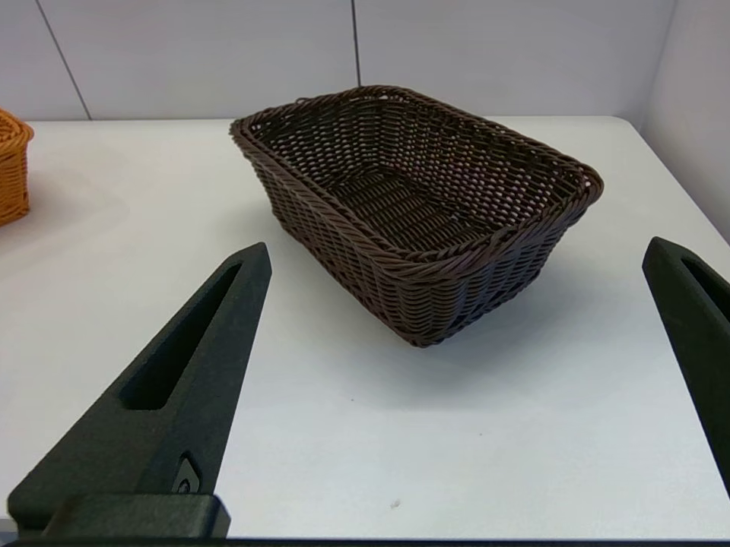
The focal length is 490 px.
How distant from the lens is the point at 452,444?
11.73 inches

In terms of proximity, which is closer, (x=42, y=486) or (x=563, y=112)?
(x=42, y=486)

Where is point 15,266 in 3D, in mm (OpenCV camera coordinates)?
(-326, -7, 490)

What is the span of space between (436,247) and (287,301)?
14.1cm

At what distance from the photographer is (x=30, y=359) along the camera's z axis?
390 millimetres

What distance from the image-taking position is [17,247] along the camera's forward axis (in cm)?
51.6

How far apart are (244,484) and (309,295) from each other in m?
0.169

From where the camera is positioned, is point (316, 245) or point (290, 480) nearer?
point (290, 480)

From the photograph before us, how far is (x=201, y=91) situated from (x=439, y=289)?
22.11 inches

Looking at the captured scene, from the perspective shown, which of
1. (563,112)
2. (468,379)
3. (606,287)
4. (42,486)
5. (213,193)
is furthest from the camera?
(563,112)

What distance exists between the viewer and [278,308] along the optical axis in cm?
41.3

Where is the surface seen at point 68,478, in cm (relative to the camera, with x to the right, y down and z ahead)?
(-3.9, 2.7, 6.9)

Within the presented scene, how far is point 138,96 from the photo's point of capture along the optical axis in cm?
73.6

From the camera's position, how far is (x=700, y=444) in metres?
0.279

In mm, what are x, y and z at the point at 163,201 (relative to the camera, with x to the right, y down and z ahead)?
(-223, -80, 570)

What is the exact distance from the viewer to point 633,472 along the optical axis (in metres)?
0.271

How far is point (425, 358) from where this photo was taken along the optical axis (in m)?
0.354

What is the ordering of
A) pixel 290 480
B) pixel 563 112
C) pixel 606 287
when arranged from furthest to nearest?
pixel 563 112 > pixel 606 287 > pixel 290 480

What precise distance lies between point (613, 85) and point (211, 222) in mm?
553

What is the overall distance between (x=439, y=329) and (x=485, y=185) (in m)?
0.164

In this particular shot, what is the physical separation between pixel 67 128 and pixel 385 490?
0.741m

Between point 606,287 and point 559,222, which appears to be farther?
point 606,287

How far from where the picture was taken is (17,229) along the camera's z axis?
1.780 ft
